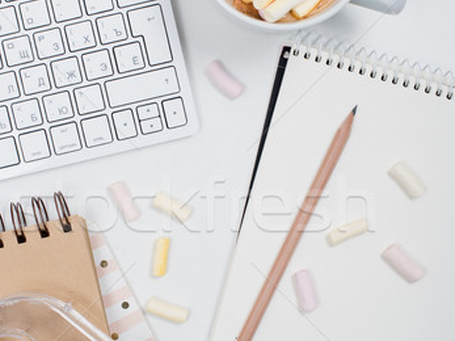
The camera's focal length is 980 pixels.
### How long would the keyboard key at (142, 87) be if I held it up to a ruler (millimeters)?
42 mm

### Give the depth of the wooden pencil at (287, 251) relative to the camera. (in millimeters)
597 mm

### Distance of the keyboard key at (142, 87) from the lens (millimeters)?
583 mm

